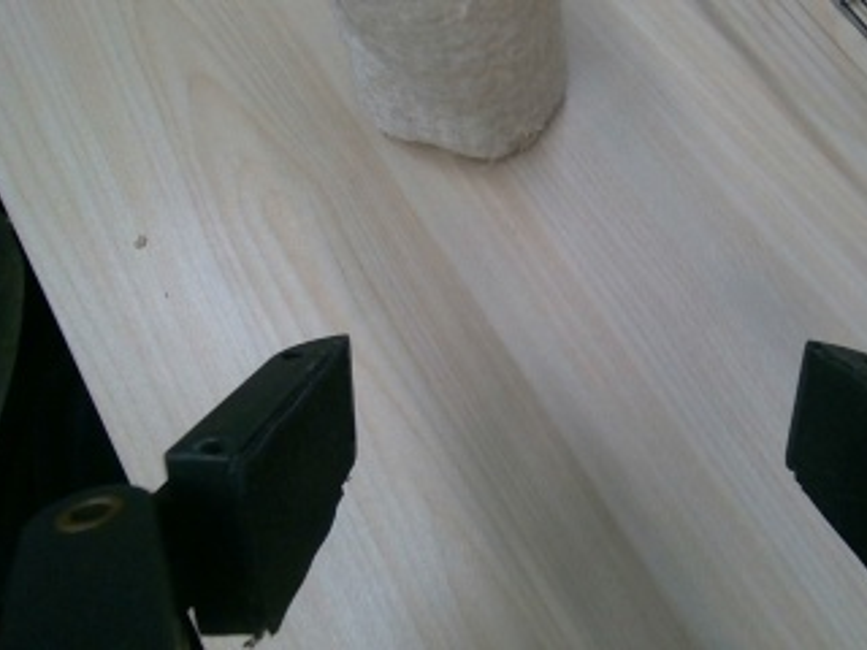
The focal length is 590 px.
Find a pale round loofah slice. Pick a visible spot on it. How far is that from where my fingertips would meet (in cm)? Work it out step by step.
Where the fingertips would meet: at (560, 359), depth ≈ 11.2 cm
Pale round loofah slice: at (456, 60), depth ≈ 14.0 cm
Forward = object depth - fingertip depth = 14.0 - 11.2 = 2.8 cm
Right of the fingertips ≈ -2.2 cm
Down from the fingertips ≈ -6.9 cm
Straight-line distance = sqrt(forward^2 + right^2 + down^2) = sqrt(2.8^2 + (-2.2)^2 + (-6.9)^2) = 7.8 cm
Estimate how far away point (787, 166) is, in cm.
17.8
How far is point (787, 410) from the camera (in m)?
0.16
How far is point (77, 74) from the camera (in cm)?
19.3
